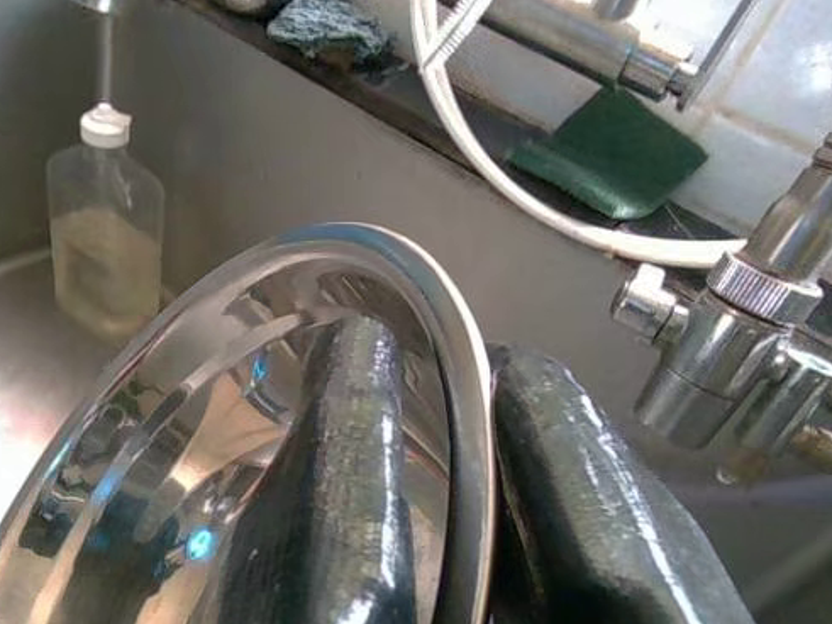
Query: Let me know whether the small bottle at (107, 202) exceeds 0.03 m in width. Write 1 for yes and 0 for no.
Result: 1
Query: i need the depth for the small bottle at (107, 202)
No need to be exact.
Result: approx. 0.44 m
